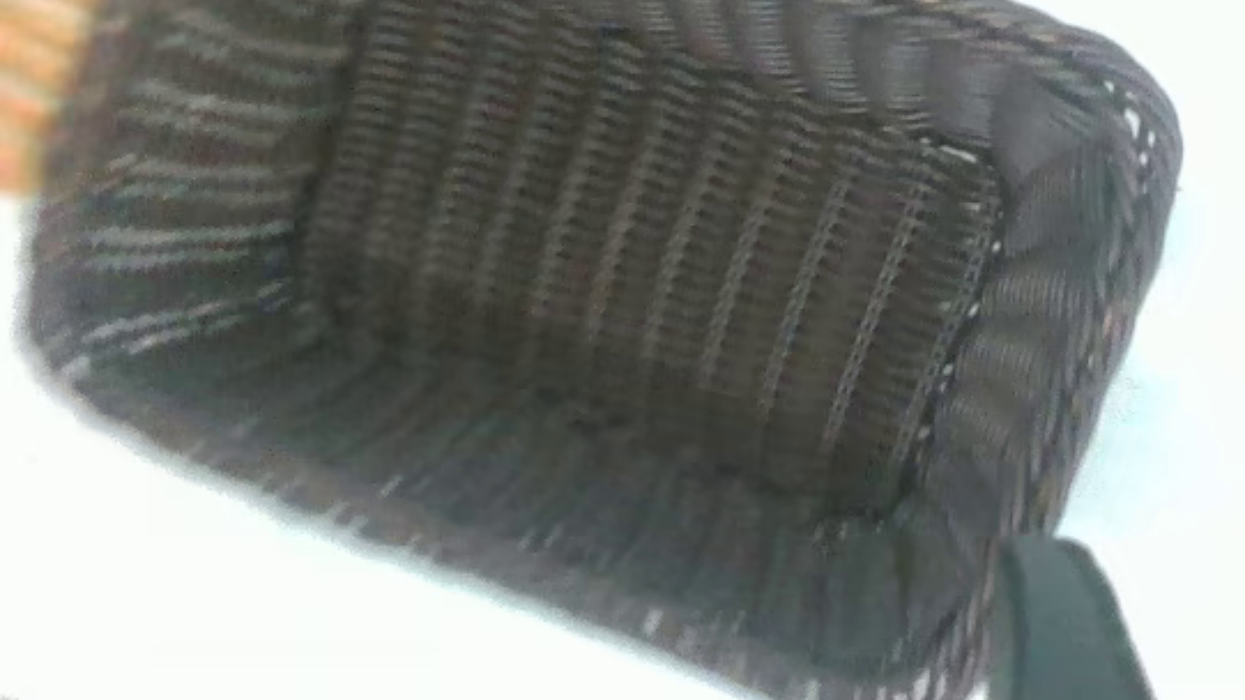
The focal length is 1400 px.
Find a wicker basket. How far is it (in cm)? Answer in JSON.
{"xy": [668, 261], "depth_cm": 47.5}
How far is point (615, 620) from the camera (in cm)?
38.0
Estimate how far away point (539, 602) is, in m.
0.383
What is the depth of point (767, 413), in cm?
46.8
